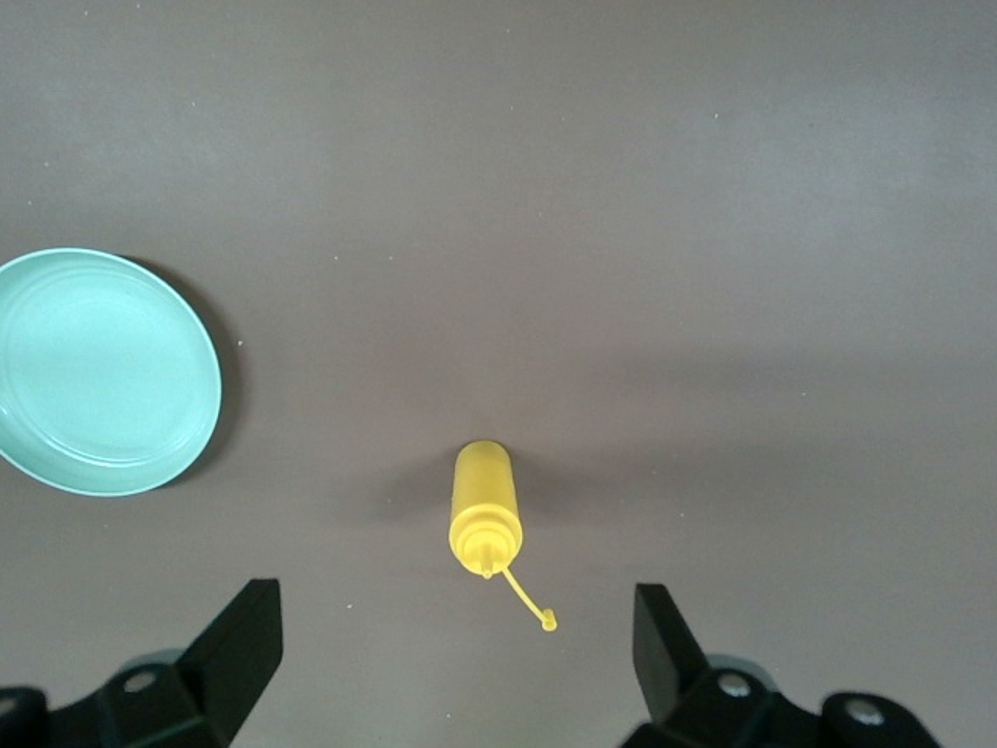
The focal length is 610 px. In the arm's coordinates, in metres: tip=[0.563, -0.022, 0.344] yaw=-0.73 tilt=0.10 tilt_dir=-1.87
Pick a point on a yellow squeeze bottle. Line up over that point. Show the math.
Yellow squeeze bottle: at (486, 529)
Spot straight below the gripper: (467, 364)
Error right in the picture ~ 0.010 m
Error up in the picture ~ -0.079 m
Picture right, in the arm's axes = (cos(yaw), sin(yaw)) = (cos(-0.73), sin(-0.73)) = (0.745, -0.667)
Picture up, in the arm's axes = (-sin(yaw), cos(yaw)) = (0.667, 0.745)
Move = error right * picture right + error up * picture up = 0.010 * (0.745, -0.667) + (-0.079) * (0.667, 0.745) = (-0.045, -0.066) m
Goal = tip + move = (0.563, -0.022) + (-0.045, -0.066) = (0.518, -0.088) m
Distance to move = sqrt((-0.045)**2 + (-0.066)**2) = 0.080 m
Lined up already (within 0.02 m)? 0.080 >= 0.02, so no
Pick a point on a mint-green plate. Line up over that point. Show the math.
Mint-green plate: at (109, 362)
Spot straight below the gripper: (467, 364)
Error right in the picture ~ -0.290 m
Error up in the picture ~ 0.009 m
Picture right, in the arm's axes = (cos(yaw), sin(yaw)) = (cos(-0.73), sin(-0.73)) = (0.745, -0.667)
Picture up, in the arm's axes = (-sin(yaw), cos(yaw)) = (0.667, 0.745)
Move = error right * picture right + error up * picture up = -0.290 * (0.745, -0.667) + 0.009 * (0.667, 0.745) = (-0.210, 0.200) m
Goal = tip + move = (0.563, -0.022) + (-0.210, 0.200) = (0.353, 0.178) m
Distance to move = sqrt((-0.210)**2 + 0.200**2) = 0.290 m
Lined up already (within 0.02 m)? 0.290 >= 0.02, so no
